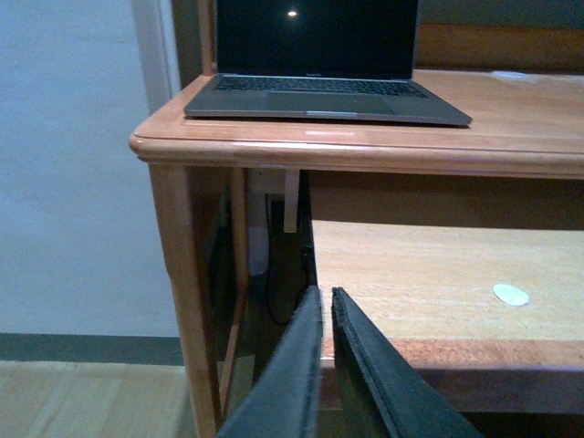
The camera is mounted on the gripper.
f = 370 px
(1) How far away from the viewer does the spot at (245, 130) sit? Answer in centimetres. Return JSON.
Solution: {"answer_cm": 33.8}
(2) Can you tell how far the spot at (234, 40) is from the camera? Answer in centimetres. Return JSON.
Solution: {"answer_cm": 52.6}
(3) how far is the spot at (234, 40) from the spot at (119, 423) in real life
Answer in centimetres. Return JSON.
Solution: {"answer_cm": 82.5}
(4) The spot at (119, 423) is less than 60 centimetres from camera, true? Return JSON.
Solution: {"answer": false}
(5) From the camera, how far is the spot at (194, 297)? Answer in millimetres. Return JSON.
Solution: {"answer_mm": 435}
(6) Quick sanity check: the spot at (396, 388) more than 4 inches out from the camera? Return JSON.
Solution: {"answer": false}
